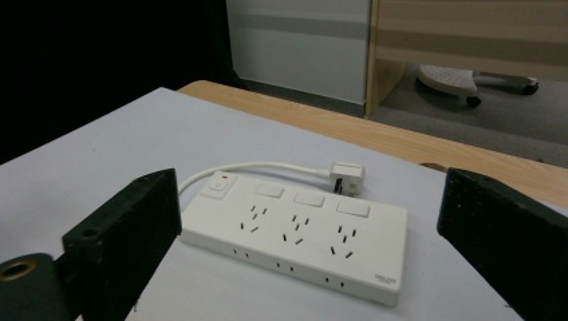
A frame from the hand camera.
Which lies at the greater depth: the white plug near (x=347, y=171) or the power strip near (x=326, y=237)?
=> the white plug
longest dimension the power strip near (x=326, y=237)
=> approximately 21.0 cm
